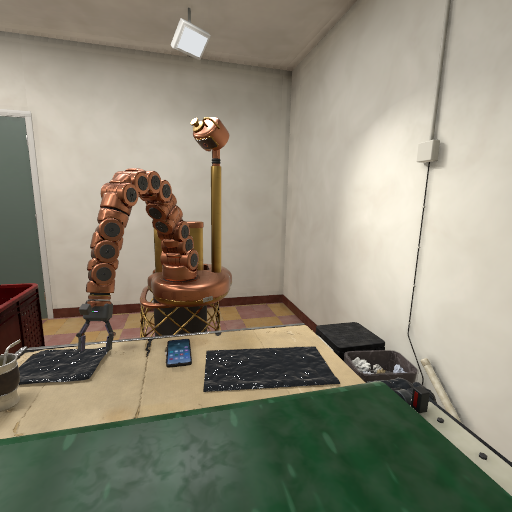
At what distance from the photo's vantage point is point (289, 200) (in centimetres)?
351.9

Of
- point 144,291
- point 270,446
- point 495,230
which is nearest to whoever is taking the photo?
point 270,446

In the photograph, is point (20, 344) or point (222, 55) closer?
point (20, 344)

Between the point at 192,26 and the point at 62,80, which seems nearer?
the point at 192,26

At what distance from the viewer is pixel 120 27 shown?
254.8 cm

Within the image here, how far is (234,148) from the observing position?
3.335 metres

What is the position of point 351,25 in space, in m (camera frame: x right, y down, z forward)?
(0.706, -1.705, 2.214)

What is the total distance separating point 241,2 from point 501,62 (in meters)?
1.820

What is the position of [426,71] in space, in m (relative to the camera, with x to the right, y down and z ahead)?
(0.895, -0.969, 1.571)

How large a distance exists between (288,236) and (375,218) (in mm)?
1629

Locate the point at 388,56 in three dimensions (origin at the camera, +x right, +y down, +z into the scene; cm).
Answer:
(81.6, -122.9, 184.4)

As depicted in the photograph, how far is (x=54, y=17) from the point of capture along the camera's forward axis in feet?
7.956

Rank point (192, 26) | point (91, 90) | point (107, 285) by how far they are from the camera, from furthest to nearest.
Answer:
point (91, 90) → point (192, 26) → point (107, 285)

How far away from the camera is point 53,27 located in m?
2.570

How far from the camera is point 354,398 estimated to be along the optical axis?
0.593 m

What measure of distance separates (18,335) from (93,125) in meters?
2.430

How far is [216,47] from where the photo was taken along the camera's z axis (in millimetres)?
2850

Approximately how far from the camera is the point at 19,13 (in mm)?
2381

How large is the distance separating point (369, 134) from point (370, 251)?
0.799 m

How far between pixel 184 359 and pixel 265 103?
10.326 feet

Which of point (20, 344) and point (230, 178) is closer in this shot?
point (20, 344)

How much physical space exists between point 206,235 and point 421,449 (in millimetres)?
3123

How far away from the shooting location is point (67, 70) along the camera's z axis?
2.817m
